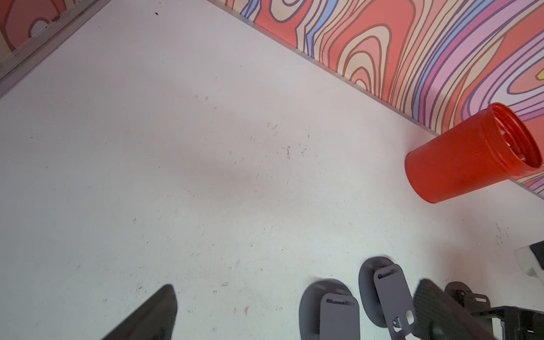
Input: What's the distance from my viewpoint to the spot at <135, 110>? I need it in millimetres.
Output: 295
Input: What's the distance from my viewpoint to the spot at <419, 294>? I need it in millimetres.
Output: 87
Input: What's the distance from my viewpoint to the red cup at <469, 159>? I need it in millimetres.
Output: 332
Input: What's the distance from my viewpoint to the spot at <182, 243>? I need it in millimetres.
Output: 256
Input: What's the distance from my viewpoint to the spot at <268, 5>? I need it in millimetres.
Output: 429
Input: What's the distance from my viewpoint to the spot at <367, 158>? I need it in millimetres.
Output: 404
Input: Nearer to camera: the spot at <323, 198>, or the spot at <70, 326>?
Output: spot at <70, 326>
